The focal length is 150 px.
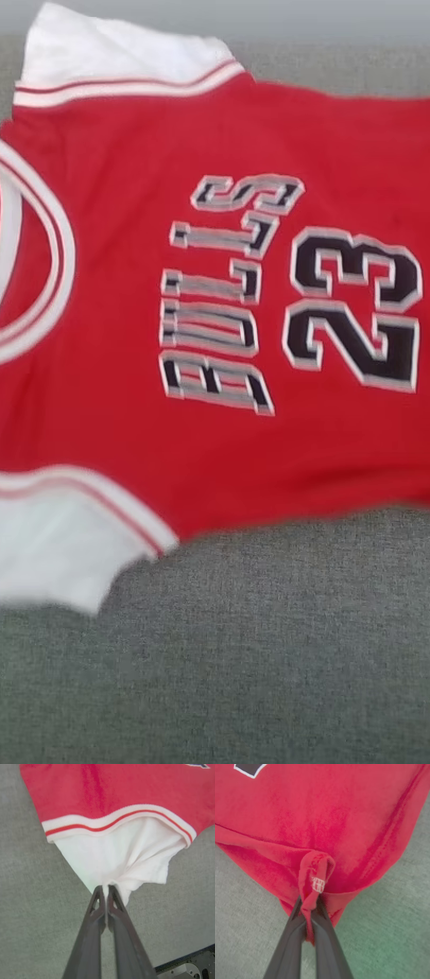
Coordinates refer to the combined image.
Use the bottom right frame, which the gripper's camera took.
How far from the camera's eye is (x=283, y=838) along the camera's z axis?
0.112 meters

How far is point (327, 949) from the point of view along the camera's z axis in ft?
0.201

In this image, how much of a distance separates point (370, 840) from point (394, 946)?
0.074 metres

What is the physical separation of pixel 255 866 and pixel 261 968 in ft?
0.290

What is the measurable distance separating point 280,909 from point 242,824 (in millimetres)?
79

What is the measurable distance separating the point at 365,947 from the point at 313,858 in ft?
0.241

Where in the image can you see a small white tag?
(319, 885)

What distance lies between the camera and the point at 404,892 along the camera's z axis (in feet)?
0.353

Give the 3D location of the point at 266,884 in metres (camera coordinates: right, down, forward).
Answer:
(-0.044, 0.010, 0.112)

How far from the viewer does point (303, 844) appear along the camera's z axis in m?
0.109

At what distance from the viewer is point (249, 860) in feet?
0.385

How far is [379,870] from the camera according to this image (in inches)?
4.10

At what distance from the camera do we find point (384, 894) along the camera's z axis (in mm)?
109

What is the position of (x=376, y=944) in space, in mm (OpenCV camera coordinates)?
(38, 52, 108)

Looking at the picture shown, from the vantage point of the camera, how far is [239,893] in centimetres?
12.4
